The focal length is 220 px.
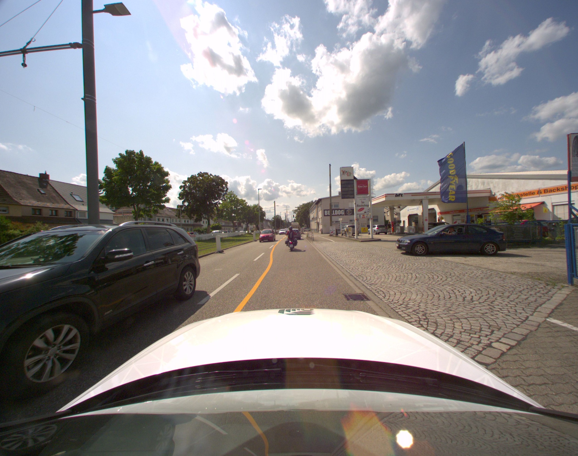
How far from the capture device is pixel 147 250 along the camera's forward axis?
3.53 m

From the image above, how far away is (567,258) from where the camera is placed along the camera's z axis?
464 centimetres

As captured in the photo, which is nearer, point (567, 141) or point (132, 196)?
point (567, 141)

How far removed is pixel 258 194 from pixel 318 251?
2646 centimetres

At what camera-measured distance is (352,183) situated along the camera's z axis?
2207 cm

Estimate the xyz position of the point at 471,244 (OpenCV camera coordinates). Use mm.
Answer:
(7695, 743, 9298)

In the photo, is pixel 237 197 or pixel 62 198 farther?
pixel 237 197

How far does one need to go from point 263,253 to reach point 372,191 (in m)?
14.2

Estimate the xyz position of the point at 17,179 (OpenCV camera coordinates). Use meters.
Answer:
(-37.06, -6.28, 29.08)

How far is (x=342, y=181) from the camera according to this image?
72.1 ft

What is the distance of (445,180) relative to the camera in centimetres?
1332

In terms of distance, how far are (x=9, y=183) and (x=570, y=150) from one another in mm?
48541

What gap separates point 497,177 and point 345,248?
2219 cm

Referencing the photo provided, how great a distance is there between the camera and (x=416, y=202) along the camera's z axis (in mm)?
29053

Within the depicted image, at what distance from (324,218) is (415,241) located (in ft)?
119

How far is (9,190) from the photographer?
2687 cm

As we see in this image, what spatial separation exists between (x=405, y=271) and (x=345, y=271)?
1.83 m

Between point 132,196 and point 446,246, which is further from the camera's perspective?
point 132,196

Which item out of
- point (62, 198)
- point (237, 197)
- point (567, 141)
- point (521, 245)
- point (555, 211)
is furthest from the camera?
point (237, 197)

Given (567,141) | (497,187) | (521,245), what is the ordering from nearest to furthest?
(567,141) → (521,245) → (497,187)

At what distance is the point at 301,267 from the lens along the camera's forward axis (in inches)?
332

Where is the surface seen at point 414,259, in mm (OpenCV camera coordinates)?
(4935, 1304, 8808)

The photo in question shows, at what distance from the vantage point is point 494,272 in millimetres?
5907
